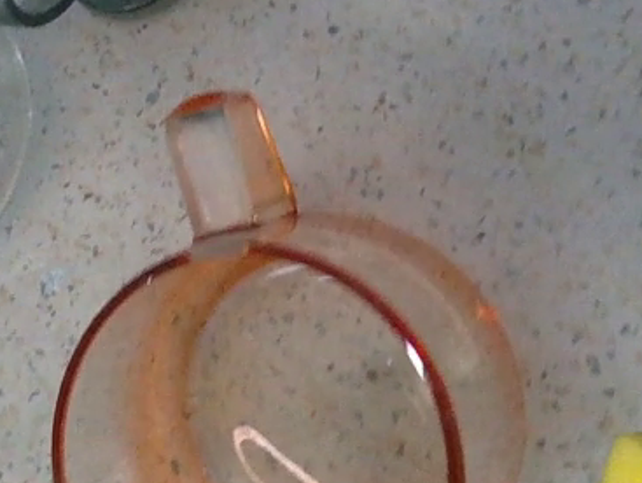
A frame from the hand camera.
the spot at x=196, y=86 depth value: 219 mm
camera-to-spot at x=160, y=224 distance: 217 mm
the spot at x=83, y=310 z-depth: 220 mm
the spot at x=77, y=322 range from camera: 220 mm
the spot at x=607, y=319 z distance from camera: 191 mm
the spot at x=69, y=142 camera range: 226 mm
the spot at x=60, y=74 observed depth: 229 mm
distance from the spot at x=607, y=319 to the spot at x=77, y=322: 159 mm
